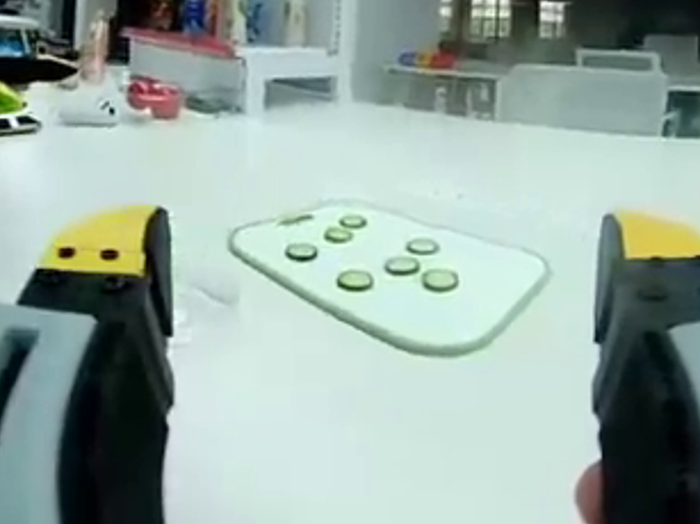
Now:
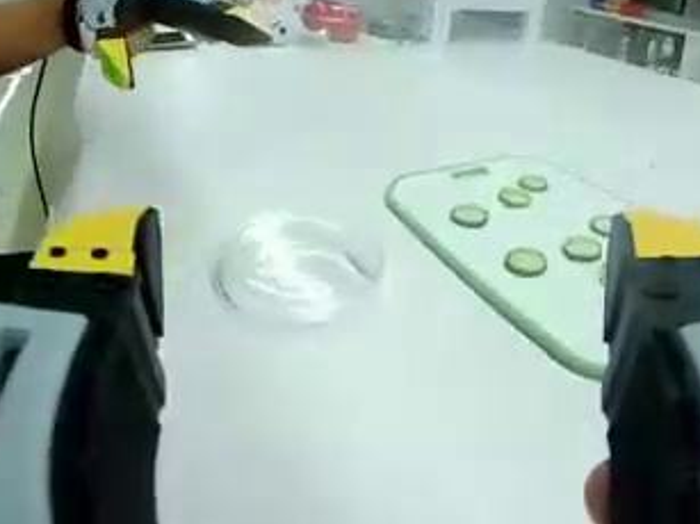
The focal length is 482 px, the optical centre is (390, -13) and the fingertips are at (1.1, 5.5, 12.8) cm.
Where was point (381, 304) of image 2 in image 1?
[240, 327]
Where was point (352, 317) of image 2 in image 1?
[215, 341]
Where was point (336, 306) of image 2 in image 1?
[196, 330]
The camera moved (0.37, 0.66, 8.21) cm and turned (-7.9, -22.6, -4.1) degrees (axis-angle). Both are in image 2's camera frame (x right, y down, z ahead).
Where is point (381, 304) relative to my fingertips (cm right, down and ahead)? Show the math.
Same point in image 1: (240, 327)
Lens distortion: too large to triangulate
Estimated depth ≈ 25.3 cm
Right of the camera ≈ -0.5 cm
Down from the camera ≈ 19.7 cm
Offset = (right, down, depth) − fingertips = (-0.5, 19.7, 25.3) − (1.1, 5.5, 12.8) = (-1.6, 14.2, 12.5) cm
Between the fingers? no
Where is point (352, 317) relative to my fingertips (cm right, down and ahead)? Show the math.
Same point in image 1: (215, 341)
Lens distortion: too large to triangulate
Estimated depth ≈ 23.6 cm
Right of the camera ≈ -2.3 cm
Down from the camera ≈ 19.6 cm
Offset = (right, down, depth) − fingertips = (-2.3, 19.6, 23.6) − (1.1, 5.5, 12.8) = (-3.4, 14.1, 10.8) cm
Between the fingers? no
